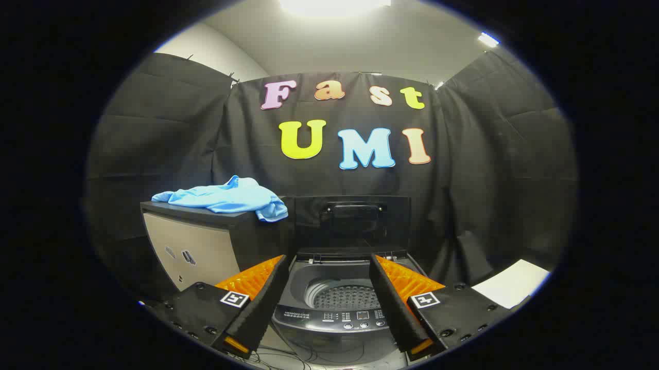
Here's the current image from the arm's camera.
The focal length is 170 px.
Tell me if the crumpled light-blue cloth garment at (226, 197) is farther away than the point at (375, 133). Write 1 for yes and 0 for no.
0
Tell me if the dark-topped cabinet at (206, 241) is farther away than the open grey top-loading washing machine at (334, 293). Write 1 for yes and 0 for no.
0
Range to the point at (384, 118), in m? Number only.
1.069
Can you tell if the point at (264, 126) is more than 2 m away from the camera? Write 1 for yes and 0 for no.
0
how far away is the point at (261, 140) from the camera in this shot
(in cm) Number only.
103.0
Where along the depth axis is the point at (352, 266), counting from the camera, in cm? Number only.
46.8
